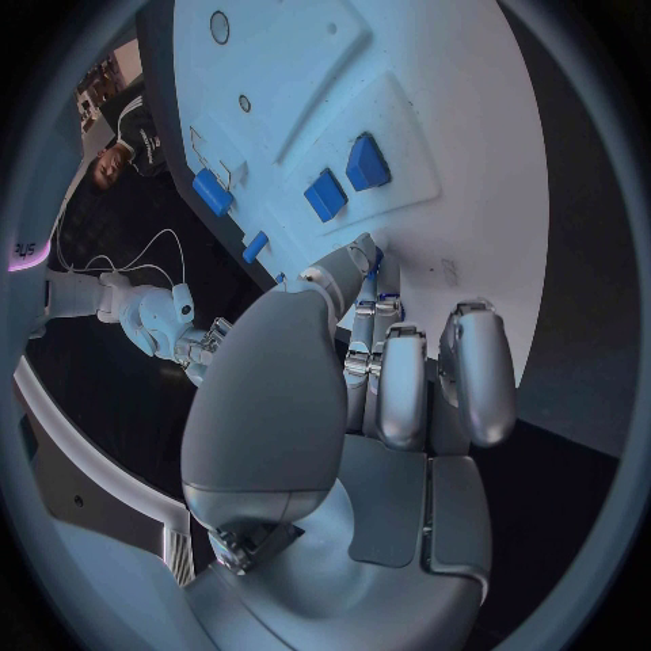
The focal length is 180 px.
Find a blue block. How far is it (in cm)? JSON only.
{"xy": [324, 195], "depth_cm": 10.3}
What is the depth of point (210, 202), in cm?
20.8
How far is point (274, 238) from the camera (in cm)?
22.2
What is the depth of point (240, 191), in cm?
20.4
